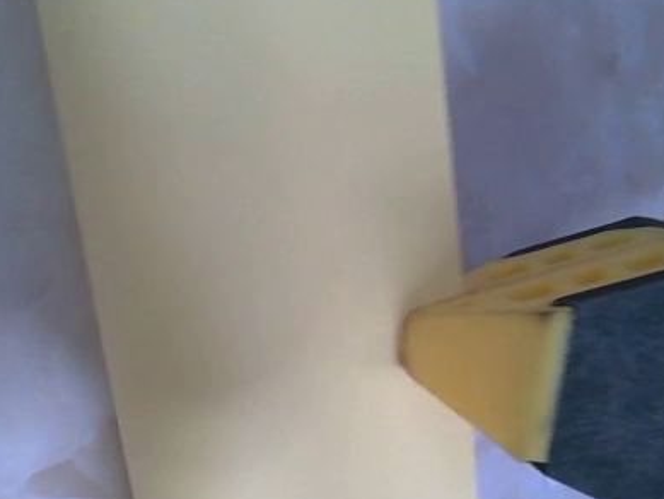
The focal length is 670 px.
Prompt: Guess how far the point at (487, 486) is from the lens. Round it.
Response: 21 centimetres

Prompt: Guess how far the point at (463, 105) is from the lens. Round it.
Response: 20 centimetres

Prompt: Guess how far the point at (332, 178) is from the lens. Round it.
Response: 15 centimetres

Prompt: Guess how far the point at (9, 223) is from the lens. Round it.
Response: 12 centimetres

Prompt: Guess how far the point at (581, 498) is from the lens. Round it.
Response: 25 centimetres

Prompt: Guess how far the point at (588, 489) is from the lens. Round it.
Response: 13 centimetres

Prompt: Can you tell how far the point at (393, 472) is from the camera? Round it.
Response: 16 centimetres

